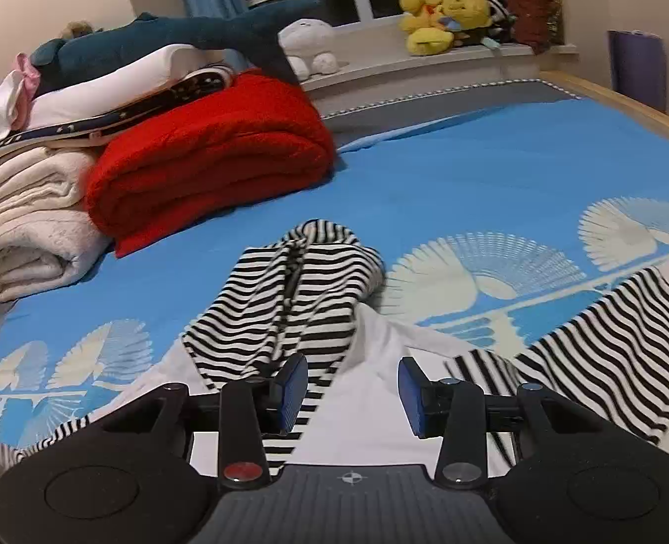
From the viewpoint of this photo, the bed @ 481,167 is 65.2 cm away.
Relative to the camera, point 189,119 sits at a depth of 66.8 cm.
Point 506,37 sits 106.6 cm from the camera.
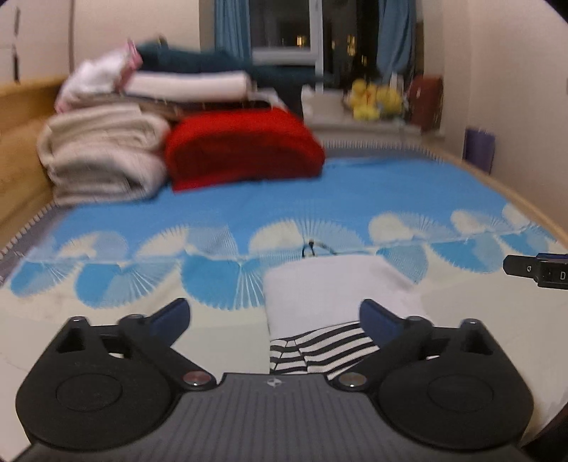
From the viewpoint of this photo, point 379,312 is 11.5 cm away.
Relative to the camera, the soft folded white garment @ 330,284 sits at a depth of 38.3 cm.
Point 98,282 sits 51.0 cm from the camera.
